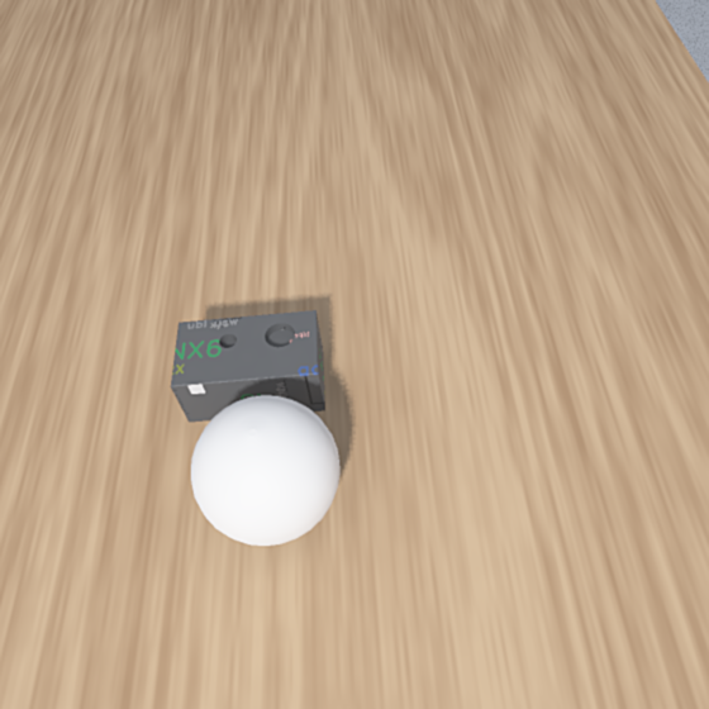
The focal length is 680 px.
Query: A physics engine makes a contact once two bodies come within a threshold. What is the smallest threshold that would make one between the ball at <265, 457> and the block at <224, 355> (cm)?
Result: around 1.6 centimeters
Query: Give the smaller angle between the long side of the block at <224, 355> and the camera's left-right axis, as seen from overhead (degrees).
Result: around 3 deg
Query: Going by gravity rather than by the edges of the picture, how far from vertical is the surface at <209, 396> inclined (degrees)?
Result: around 0 deg
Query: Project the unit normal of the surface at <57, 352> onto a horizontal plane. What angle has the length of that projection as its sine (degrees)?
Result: around 0 deg
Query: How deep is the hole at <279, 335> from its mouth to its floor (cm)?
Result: around 0.6 centimeters
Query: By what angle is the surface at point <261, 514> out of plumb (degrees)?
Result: around 28 deg
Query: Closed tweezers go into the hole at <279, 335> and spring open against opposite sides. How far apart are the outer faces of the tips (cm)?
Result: around 1.6 centimeters
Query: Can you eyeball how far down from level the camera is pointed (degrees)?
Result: around 54 deg
